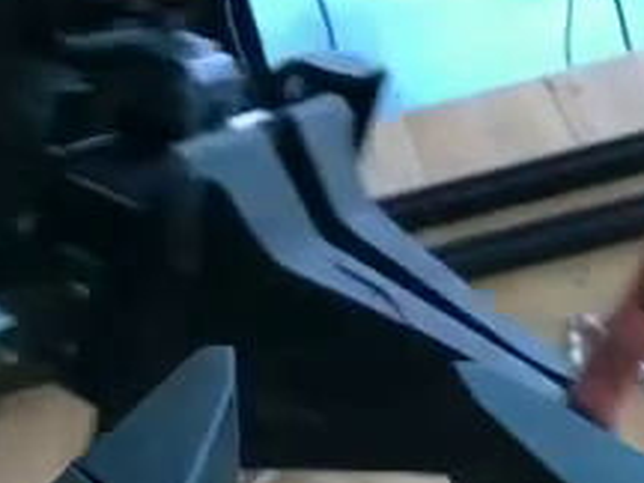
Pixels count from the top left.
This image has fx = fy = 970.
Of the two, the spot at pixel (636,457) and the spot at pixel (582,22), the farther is the spot at pixel (582,22).
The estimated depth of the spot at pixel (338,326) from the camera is 15 centimeters.
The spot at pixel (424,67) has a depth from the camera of 226 centimeters.
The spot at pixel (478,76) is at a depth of 219 centimeters.
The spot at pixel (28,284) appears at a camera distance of 14 centimeters.
